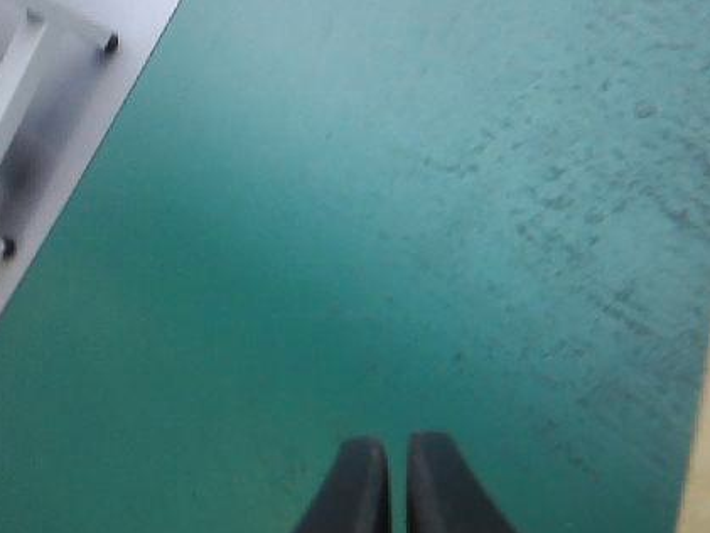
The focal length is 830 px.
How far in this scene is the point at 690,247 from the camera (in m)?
0.36

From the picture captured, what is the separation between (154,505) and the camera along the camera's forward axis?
0.50 meters

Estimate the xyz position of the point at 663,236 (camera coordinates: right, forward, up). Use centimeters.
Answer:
(13.7, 36.6, 1.3)

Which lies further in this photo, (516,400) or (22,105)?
(22,105)

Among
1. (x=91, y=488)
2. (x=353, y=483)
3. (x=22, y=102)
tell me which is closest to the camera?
(x=353, y=483)

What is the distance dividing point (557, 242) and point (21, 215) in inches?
65.87

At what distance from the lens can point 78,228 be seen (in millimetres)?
595

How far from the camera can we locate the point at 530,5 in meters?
0.43

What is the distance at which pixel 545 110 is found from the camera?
1.355 ft

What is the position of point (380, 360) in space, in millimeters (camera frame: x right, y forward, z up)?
(13, 434, -49)

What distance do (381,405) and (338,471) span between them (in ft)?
1.07

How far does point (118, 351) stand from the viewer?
0.55 metres

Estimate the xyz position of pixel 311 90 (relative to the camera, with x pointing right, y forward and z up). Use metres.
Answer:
(-0.026, 0.503, 0.106)

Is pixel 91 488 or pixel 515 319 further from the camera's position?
pixel 91 488

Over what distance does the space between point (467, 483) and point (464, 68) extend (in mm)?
373

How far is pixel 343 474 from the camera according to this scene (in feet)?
0.34

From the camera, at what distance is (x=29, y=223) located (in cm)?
182.4

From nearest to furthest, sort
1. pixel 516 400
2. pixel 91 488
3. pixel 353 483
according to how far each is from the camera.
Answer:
pixel 353 483 → pixel 516 400 → pixel 91 488

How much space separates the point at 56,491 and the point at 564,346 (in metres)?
0.35

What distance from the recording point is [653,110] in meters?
0.38

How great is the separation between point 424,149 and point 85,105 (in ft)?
4.94

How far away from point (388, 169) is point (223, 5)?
189 mm

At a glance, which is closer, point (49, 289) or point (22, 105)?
point (49, 289)
